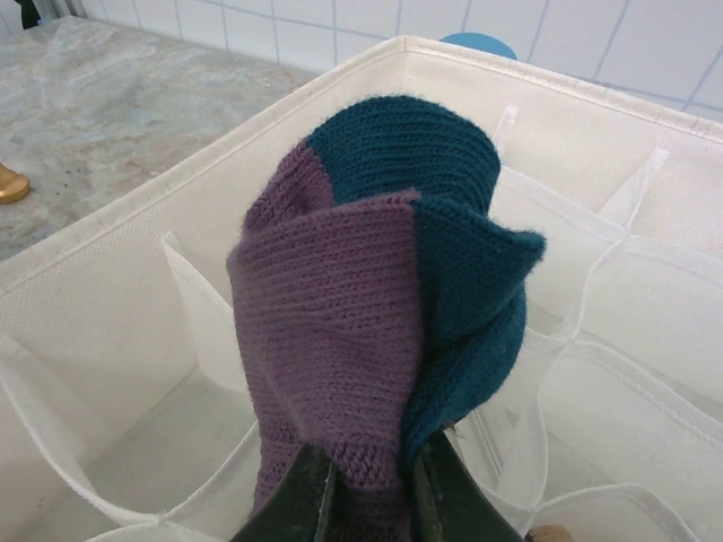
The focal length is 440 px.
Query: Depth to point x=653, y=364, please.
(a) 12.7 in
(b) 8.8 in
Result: b
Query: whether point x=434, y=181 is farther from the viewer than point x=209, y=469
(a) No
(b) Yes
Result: a
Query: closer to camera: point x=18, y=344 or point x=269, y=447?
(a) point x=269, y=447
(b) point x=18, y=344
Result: a
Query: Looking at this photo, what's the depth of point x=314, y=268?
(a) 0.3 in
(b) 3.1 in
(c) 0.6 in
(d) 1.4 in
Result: b
